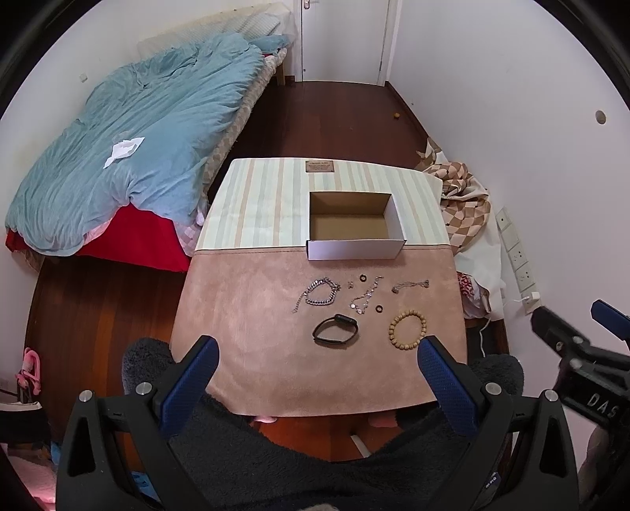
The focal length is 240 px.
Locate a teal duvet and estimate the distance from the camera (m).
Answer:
[130, 157], 0.410 m

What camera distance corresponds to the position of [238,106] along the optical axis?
732mm

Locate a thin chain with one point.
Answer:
(366,298)

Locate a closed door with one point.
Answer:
(343, 39)

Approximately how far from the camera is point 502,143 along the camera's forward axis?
695 mm

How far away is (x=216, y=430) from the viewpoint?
0.266 meters

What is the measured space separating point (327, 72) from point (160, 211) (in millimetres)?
2343

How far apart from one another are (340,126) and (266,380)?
1.632 metres

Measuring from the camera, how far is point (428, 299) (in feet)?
1.433

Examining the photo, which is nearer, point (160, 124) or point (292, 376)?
point (292, 376)

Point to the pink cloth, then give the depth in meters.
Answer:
(252, 315), 0.418 meters

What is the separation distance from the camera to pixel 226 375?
36.3 centimetres

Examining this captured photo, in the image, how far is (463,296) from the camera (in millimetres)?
783

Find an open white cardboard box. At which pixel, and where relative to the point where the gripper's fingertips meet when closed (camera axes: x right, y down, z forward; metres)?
(354,250), offset (0.070, -0.065, 0.309)

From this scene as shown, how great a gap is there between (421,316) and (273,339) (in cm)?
27.5

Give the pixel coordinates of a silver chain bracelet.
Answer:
[320,296]

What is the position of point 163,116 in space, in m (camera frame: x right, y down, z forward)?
(-0.514, -0.505, 0.570)

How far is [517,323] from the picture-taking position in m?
0.677

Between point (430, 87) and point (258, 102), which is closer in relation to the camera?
point (430, 87)

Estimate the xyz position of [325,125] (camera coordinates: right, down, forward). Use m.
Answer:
(0.061, -0.990, 1.485)

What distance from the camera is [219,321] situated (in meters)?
0.409

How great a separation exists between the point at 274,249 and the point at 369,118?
162.5 centimetres

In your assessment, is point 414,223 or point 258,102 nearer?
point 414,223
